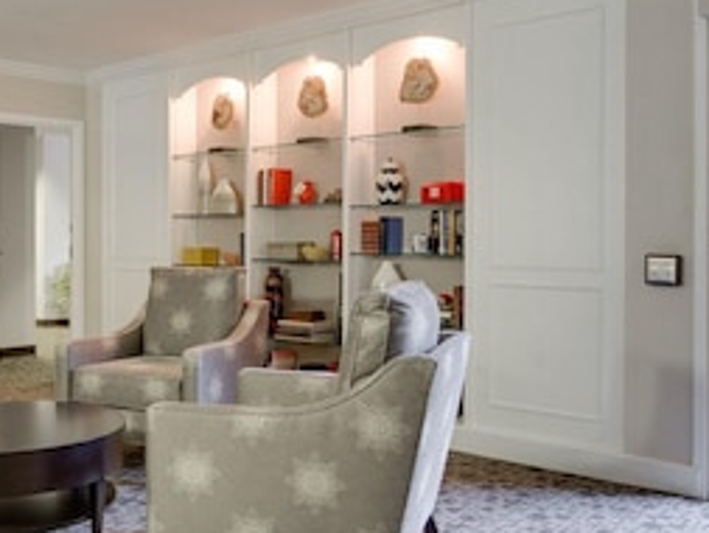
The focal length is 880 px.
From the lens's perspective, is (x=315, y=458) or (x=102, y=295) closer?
(x=315, y=458)

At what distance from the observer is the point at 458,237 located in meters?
5.37

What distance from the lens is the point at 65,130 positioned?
7.42 meters

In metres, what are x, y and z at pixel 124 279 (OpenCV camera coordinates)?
(-1.90, 0.10, 7.06)

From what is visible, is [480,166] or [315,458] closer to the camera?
[315,458]

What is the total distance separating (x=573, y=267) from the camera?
479cm

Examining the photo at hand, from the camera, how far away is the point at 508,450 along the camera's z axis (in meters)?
5.02

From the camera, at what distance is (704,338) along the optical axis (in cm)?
440

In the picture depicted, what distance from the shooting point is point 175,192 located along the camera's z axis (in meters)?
6.71

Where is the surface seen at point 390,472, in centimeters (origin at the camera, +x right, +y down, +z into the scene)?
(9, 59, 255)

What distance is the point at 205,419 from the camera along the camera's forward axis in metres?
2.70

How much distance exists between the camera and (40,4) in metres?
5.20

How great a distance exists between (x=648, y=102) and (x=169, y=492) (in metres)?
3.08

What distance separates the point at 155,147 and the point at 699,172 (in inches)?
159

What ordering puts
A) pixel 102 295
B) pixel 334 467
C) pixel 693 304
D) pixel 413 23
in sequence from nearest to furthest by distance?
pixel 334 467, pixel 693 304, pixel 413 23, pixel 102 295

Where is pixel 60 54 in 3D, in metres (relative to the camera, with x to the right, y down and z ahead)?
(-2.31, -1.66, 6.66)

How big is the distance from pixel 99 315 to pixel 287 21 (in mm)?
3052

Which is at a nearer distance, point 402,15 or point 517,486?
point 517,486

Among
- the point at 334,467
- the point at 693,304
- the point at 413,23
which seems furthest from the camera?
the point at 413,23

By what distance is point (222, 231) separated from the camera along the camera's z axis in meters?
6.63

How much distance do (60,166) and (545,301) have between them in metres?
6.84

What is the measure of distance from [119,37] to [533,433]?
12.6 ft

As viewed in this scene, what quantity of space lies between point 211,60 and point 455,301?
259cm
